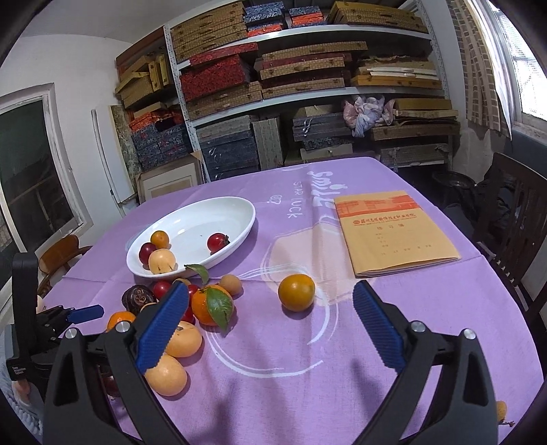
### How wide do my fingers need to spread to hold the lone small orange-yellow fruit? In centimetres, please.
3.7 centimeters

